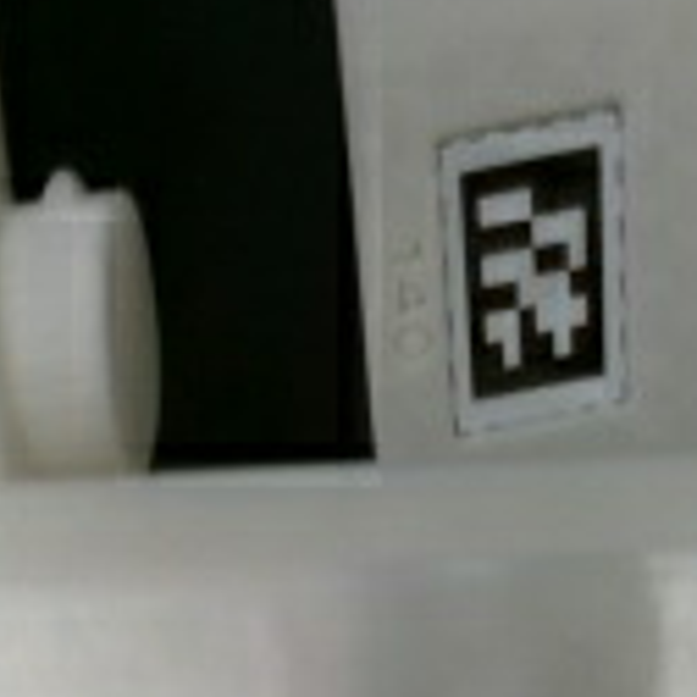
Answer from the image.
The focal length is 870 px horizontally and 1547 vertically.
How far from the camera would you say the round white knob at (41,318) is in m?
0.104
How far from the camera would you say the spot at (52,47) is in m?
0.135
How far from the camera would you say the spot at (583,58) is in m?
0.119
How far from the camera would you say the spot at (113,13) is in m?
0.133
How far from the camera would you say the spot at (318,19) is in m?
0.131
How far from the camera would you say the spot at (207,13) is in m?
0.132
